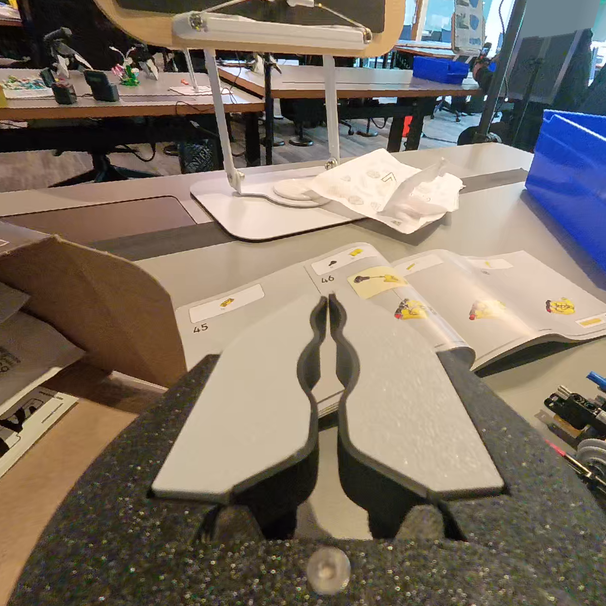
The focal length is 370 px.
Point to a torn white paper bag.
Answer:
[386, 188]

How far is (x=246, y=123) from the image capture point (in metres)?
1.941

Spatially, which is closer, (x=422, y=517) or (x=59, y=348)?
(x=422, y=517)

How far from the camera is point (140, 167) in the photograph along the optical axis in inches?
111.46

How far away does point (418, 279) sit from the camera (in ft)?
0.972

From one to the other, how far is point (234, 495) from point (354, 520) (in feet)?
0.409

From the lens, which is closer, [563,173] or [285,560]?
[285,560]

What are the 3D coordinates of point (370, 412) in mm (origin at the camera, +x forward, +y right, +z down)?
(76, 15, 24)

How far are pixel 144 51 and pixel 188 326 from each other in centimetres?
199.8

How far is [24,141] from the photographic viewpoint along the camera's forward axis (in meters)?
1.354

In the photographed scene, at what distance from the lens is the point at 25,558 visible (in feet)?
0.487

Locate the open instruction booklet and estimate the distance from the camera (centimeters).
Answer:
(486, 296), 27.3 centimeters

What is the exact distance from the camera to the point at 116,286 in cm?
17.5

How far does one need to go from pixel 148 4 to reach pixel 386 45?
0.269 meters

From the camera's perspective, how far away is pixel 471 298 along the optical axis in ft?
0.890

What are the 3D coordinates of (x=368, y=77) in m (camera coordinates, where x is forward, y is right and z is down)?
(2.165, 0.397, -1.293)

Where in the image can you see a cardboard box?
[85,287]

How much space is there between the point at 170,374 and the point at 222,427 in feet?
0.443

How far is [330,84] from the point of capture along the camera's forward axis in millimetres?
461
